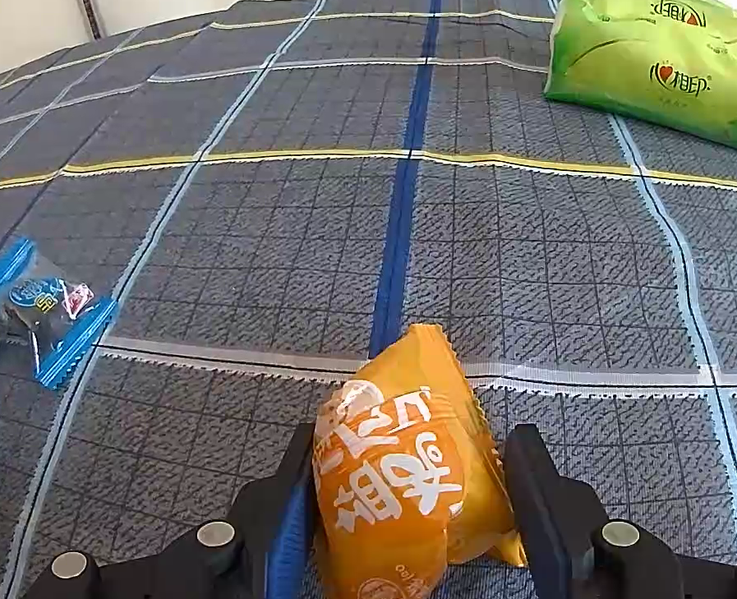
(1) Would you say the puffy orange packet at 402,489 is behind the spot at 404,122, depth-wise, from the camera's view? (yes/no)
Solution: no
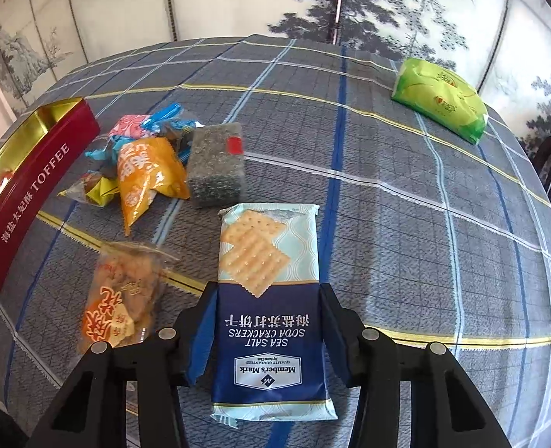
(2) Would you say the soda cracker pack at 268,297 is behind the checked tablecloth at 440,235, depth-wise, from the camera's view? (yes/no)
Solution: no
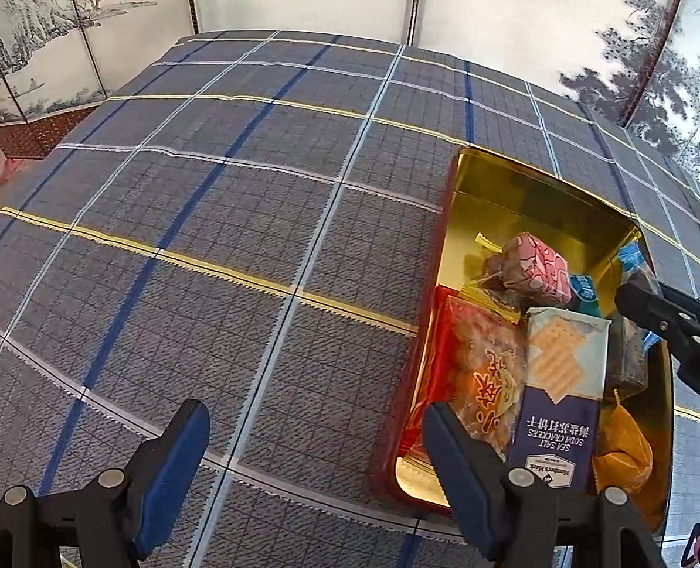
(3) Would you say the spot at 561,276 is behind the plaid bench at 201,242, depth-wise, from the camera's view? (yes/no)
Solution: no
